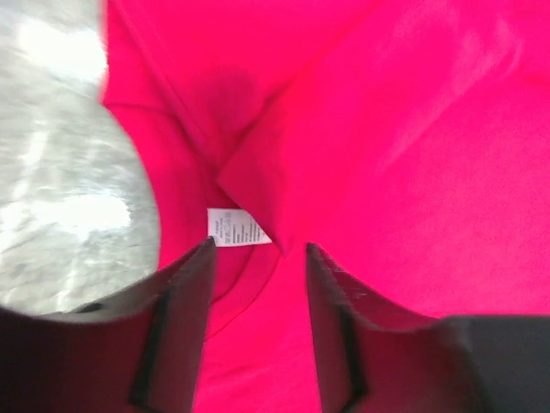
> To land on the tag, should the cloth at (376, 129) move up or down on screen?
Down.
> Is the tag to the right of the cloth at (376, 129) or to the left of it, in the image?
Left.
